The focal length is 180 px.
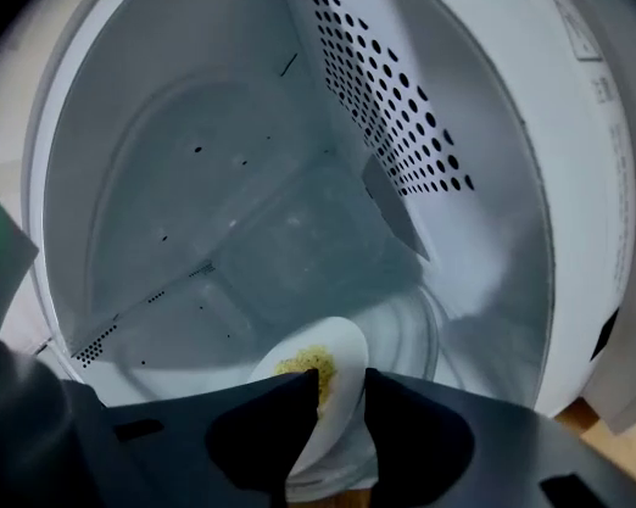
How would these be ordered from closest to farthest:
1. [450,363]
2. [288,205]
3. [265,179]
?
[450,363] → [265,179] → [288,205]

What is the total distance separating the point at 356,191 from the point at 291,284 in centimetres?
17.4

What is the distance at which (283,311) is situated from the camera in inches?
12.43

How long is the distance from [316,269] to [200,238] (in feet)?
0.557

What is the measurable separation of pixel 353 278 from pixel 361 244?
53 mm

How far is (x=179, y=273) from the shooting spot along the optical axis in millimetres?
242

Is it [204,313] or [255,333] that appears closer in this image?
[204,313]

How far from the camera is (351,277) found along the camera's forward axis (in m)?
0.275

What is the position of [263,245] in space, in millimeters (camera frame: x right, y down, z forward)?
(-85, -14, 288)

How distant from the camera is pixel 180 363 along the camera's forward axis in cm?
19.9

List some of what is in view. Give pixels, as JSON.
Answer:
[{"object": "plate", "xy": [340, 374]}]

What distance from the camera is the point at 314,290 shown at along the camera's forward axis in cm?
29.5

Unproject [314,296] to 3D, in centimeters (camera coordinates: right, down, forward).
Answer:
(-0.6, 7.0, 29.6)

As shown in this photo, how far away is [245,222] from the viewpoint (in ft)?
0.892

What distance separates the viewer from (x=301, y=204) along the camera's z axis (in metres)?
0.260

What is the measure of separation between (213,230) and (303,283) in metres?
0.154

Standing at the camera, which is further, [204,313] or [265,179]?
[204,313]

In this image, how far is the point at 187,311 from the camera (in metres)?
0.243
